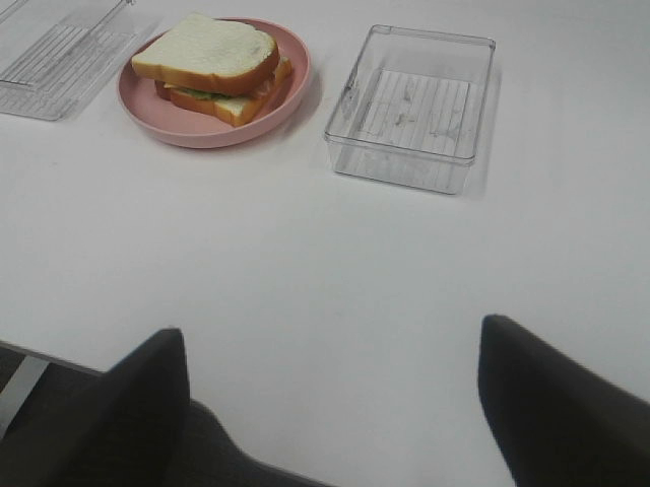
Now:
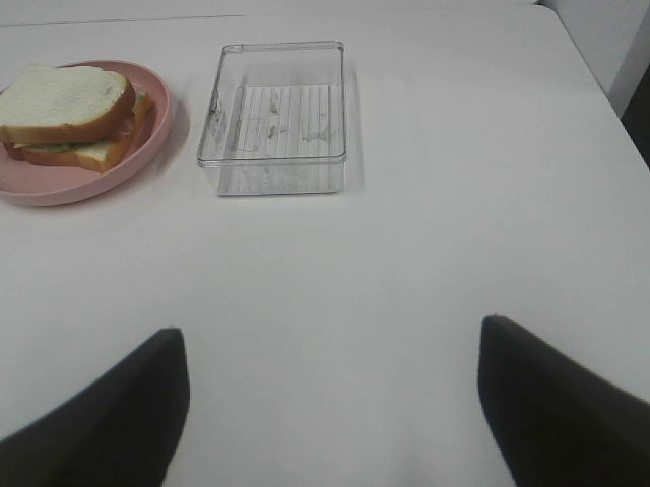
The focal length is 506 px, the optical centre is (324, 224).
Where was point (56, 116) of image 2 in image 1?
[206, 65]
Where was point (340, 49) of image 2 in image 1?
[491, 47]
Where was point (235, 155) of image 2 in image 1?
[358, 135]
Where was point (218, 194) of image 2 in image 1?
[335, 170]
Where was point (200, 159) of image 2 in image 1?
[327, 133]
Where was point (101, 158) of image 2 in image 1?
[236, 113]
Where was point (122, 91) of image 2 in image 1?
[268, 53]
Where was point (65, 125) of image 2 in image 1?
[212, 75]
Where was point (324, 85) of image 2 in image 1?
[464, 82]
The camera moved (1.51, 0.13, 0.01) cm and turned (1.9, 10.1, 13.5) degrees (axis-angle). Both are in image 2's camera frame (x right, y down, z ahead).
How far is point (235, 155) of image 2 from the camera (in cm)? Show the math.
In image 1: (358, 135)
Lens distortion: small
With the camera's turn undone = (358, 135) rotated by (-1.9, -10.1, -13.5) degrees = (250, 157)
Parallax in x = 250 − 235 = 15 px
Pixels from centre = 250 − 324 = -74 px
Depth = (focal length × move right − pixels from centre × move ahead) ÷ parallax = (506 × 1.51 − (-74) × 0.01) ÷ 15 = (764.06 − (-0.74)) ÷ 15 = 764.8 ÷ 15 = 51.0 cm
